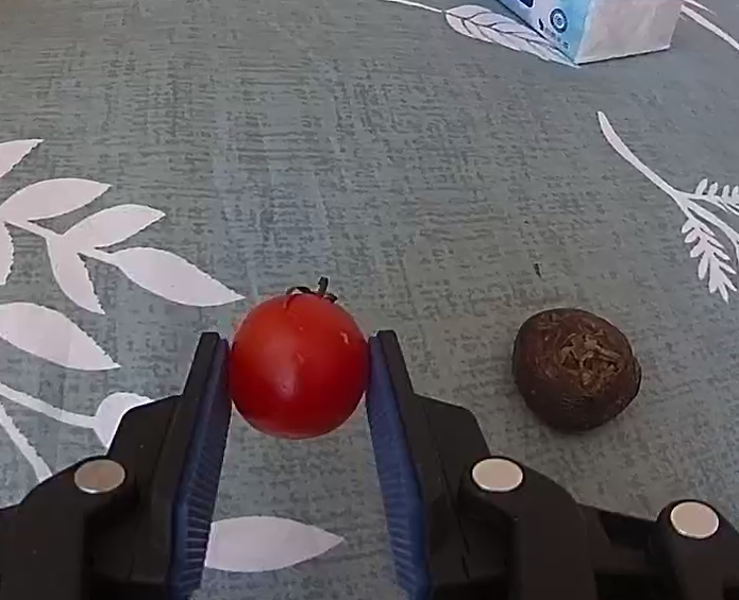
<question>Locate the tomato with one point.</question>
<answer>(297, 366)</answer>
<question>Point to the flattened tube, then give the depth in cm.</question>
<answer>No flattened tube in this image.</answer>
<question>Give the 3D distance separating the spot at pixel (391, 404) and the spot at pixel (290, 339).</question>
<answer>2.3 cm.</answer>
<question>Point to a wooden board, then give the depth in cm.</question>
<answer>Not in view.</answer>
